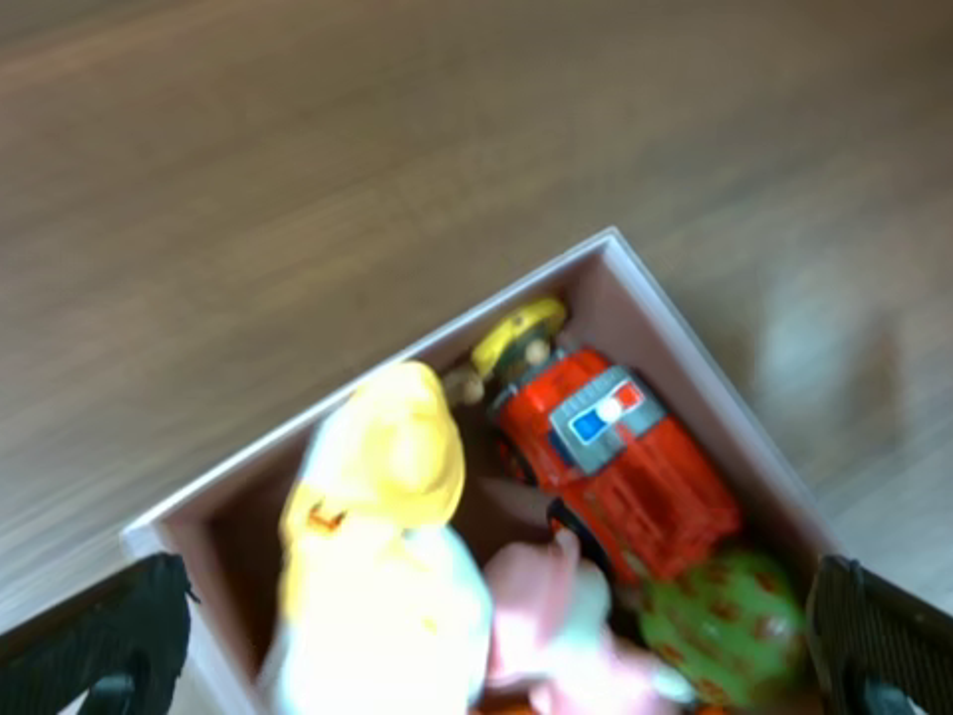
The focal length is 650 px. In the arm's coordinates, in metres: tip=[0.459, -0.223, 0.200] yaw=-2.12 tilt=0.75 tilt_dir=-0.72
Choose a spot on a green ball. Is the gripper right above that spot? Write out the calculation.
Green ball: pixel (723, 614)
Spot straight below the gripper: (437, 560)
Error right in the picture ≈ 0.108 m
Error up in the picture ≈ -0.019 m
Picture right, in the arm's axes = (cos(yaw), sin(yaw)) = (cos(-2.12), sin(-2.12)) = (-0.522, -0.853)
Picture up, in the arm's axes = (-sin(yaw), cos(yaw)) = (0.853, -0.522)
Move = error right × picture right + error up × picture up = 0.108 × (-0.522, -0.853) + (-0.019) × (0.853, -0.522) = (-0.073, -0.082) m
Goal = tip + move = (0.459, -0.223) + (-0.073, -0.082) = (0.386, -0.305) m
Distance to move = √((-0.073)² + (-0.082)²) = 0.110 m
Lined up (within 0.02 m)? 0.110 ≥ 0.02, so no
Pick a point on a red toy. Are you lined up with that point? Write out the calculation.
Red toy: pixel (600, 447)
Spot straight below the gripper: (437, 560)
Error right in the picture ≈ 0.060 m
Error up in the picture ≈ 0.042 m
Picture right, in the arm's axes = (cos(yaw), sin(yaw)) = (cos(-2.12), sin(-2.12)) = (-0.522, -0.853)
Picture up, in the arm's axes = (-sin(yaw), cos(yaw)) = (0.853, -0.522)
Move = error right × picture right + error up × picture up = 0.060 × (-0.522, -0.853) + 0.042 × (0.853, -0.522) = (0.005, -0.073) m
Goal = tip + move = (0.459, -0.223) + (0.005, -0.073) = (0.464, -0.296) m
Distance to move = √(0.005² + (-0.073)²) = 0.073 m
Lined up (within 0.02 m)? 0.073 ≥ 0.02, so no
